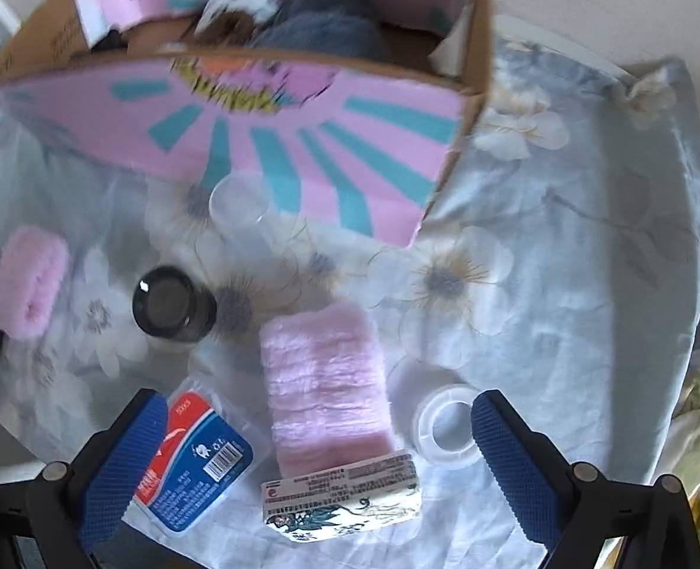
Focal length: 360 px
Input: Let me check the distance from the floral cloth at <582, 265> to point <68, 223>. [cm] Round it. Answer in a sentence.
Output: The distance separating the floral cloth at <582, 265> and point <68, 223> is roughly 32cm.
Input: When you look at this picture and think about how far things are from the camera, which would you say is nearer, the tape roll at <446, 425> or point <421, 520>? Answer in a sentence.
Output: For the tape roll at <446, 425> versus point <421, 520>, closer to the camera is point <421, 520>.
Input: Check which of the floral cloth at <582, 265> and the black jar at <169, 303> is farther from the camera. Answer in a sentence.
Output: From the camera's viewpoint, the farther of the floral cloth at <582, 265> and the black jar at <169, 303> is the floral cloth.
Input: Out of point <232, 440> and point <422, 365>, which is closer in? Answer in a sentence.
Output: Comparing point <232, 440> with point <422, 365>, the nearer to the camera is point <232, 440>.
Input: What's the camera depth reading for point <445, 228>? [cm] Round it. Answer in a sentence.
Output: Relative to the camera, point <445, 228> sits at a depth of 18cm.
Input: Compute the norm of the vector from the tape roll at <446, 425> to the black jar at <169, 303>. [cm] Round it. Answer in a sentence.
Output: The segment joining the tape roll at <446, 425> and the black jar at <169, 303> has a length of 15cm.
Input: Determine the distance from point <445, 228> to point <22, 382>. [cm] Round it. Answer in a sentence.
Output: The straight-line distance between point <445, 228> and point <22, 382> is 26cm.
